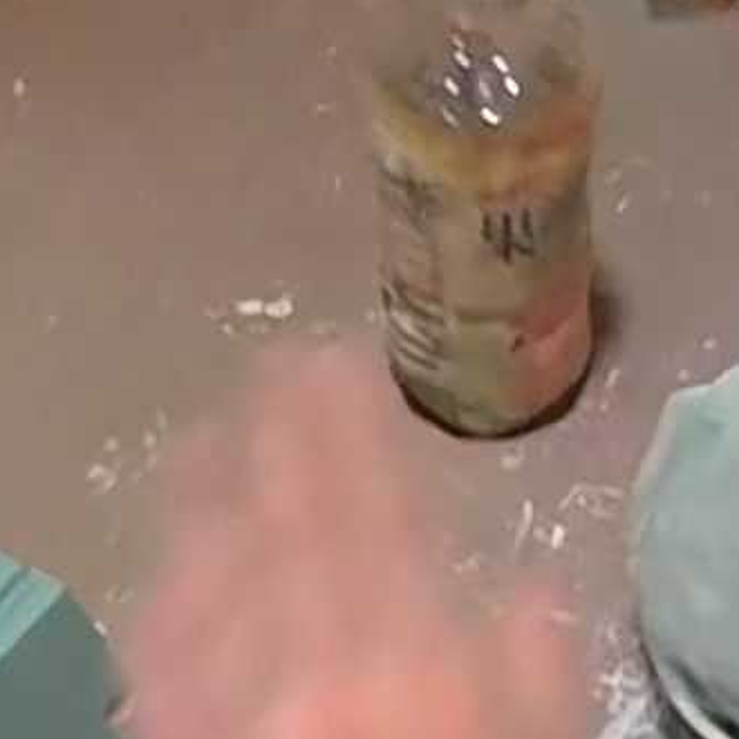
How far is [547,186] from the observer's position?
1.474ft

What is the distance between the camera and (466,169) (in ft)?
1.454

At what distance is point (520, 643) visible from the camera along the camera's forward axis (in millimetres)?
326

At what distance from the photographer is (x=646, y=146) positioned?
0.611 meters

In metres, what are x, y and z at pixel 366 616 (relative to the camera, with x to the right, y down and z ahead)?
(-0.001, 0.049, 0.307)

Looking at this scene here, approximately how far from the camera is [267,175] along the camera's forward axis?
25.71 inches

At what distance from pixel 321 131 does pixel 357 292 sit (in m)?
0.091

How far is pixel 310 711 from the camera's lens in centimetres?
30.6

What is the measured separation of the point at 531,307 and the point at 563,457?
72 mm

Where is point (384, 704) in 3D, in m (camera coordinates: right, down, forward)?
(0.003, 0.066, 0.304)

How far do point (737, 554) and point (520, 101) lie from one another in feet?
0.459

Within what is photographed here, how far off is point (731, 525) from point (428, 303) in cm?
14.1

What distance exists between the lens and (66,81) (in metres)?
0.693

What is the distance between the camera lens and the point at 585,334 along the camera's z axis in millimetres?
548

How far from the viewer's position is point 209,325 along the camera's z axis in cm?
59.9

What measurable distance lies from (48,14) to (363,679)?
0.495 meters

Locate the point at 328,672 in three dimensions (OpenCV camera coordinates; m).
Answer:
(-0.008, 0.060, 0.306)
